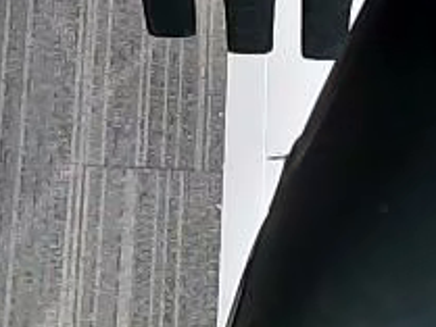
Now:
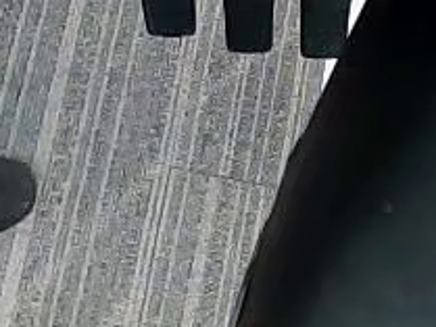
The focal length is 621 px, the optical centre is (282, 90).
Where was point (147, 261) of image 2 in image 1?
[73, 262]
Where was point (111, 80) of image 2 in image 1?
[9, 86]
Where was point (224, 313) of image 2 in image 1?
[158, 299]
